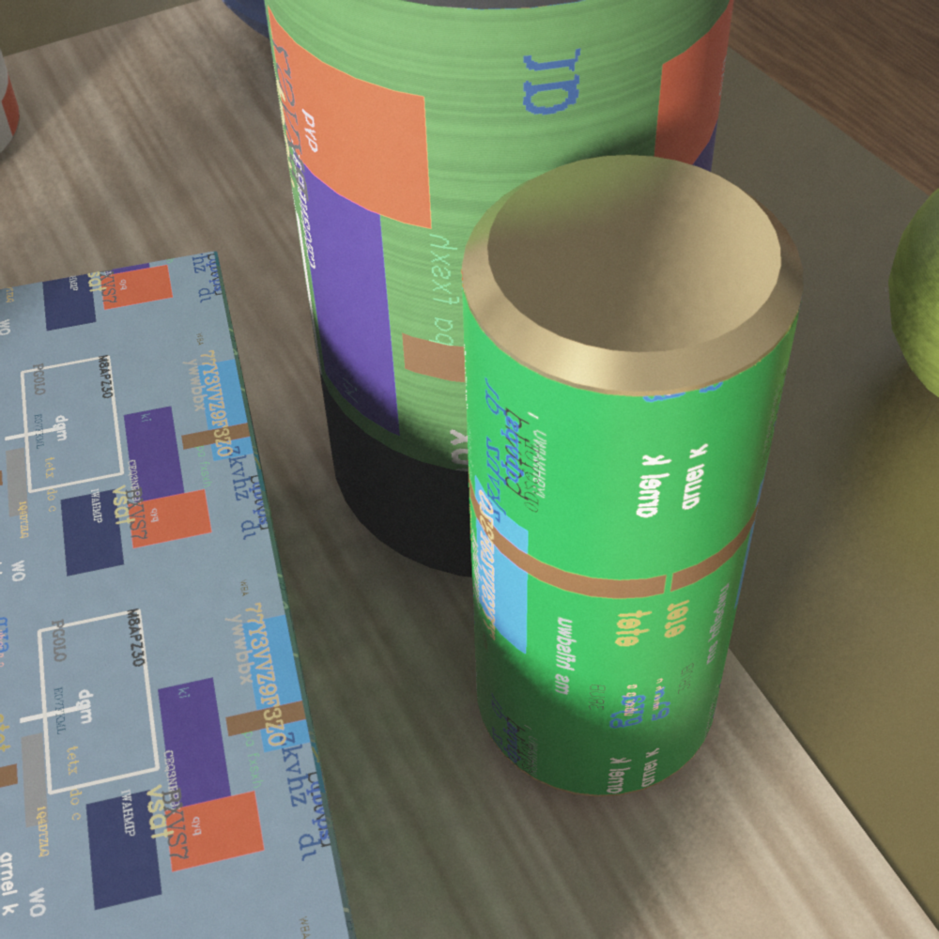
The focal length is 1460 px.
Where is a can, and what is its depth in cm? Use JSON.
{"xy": [617, 456], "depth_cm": 22.2}
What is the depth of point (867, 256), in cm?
41.9
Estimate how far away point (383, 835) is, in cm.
30.7
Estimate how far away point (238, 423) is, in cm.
28.5
